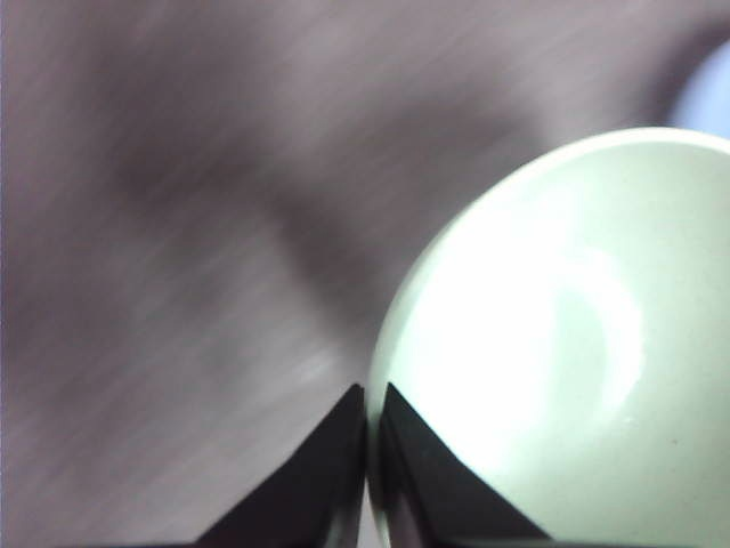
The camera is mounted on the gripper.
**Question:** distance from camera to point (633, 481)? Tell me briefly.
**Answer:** Somewhere near 16.2 cm.

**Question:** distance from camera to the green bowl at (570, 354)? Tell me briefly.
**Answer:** Somewhere near 17.1 cm.

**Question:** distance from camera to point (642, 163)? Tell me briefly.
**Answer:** Somewhere near 13.1 cm.

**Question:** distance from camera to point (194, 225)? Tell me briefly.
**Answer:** Somewhere near 21.6 cm.

